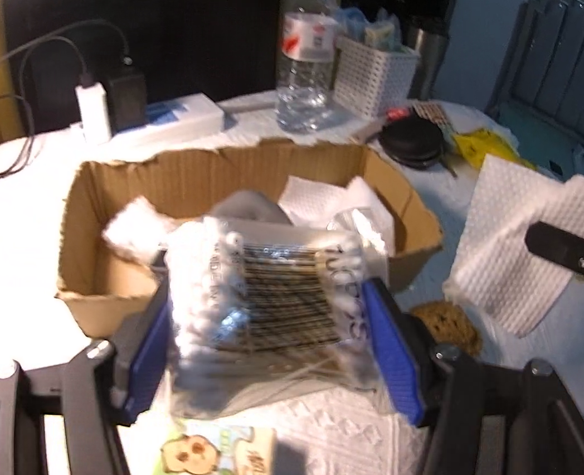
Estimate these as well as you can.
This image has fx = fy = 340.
Q1. How distant is pixel (478, 386) from pixel (320, 353) (meters)?
A1. The straight-line distance between pixel (320, 353) and pixel (478, 386) is 0.055 meters.

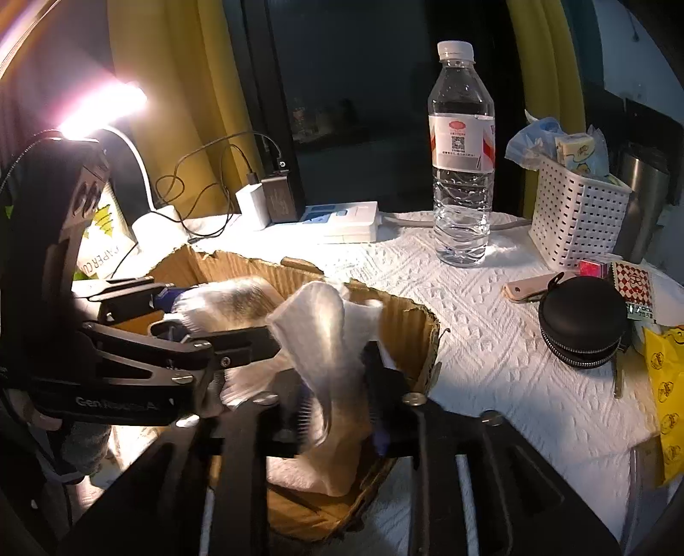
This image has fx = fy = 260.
Q2. How distant is pixel (337, 482) from pixel (445, 325) (meters)?
A2. The straight-line distance between pixel (445, 325) and pixel (337, 482) is 0.147 meters.

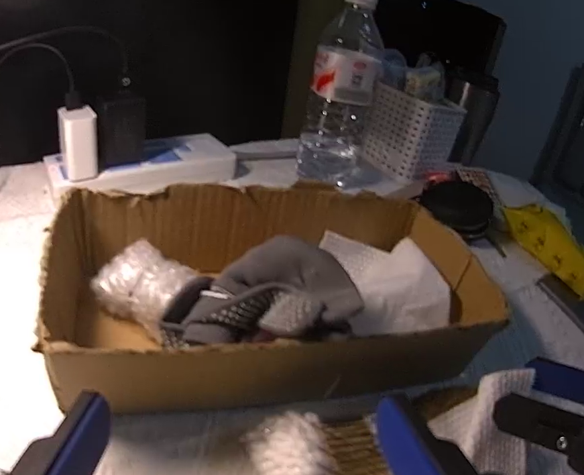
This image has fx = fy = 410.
Q3. How distant is pixel (239, 133) from pixel (538, 365) (meters)?
A3. The straight-line distance between pixel (538, 365) and pixel (239, 133) is 0.954 meters.

